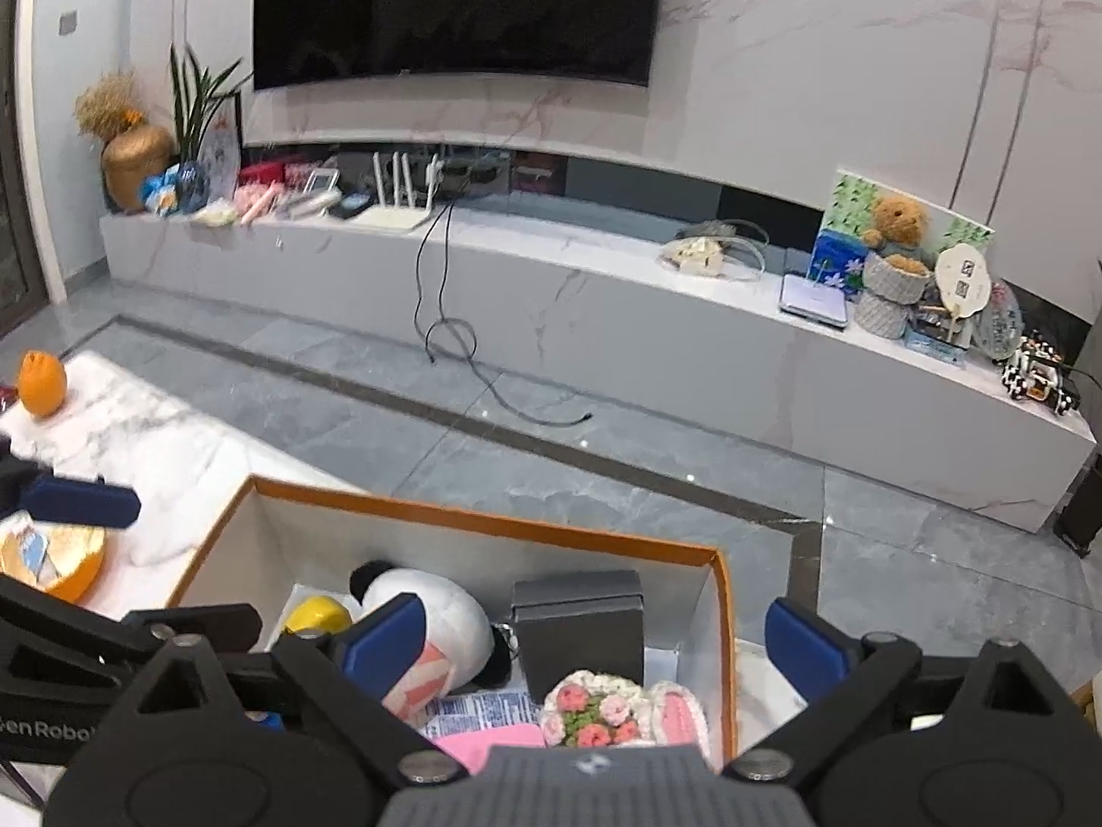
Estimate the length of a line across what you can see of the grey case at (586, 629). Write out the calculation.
Real size ≈ 7.4 cm
Endpoints: (519, 643), (643, 618)
Apparent size = √((643 - 519)² + (643 - 618)²) = 126 px
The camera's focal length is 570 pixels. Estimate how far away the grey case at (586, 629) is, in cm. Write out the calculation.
Distance = focal length × real size / apparent size = 570 × 7.4 / 126 = 33.5 cm
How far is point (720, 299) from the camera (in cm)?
117.5
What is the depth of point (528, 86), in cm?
117.8
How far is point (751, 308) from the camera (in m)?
1.166
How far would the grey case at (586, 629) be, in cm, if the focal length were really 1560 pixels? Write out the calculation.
Distance = focal length × real size / apparent size = 1560 × 7.4 / 126 = 91.6 cm
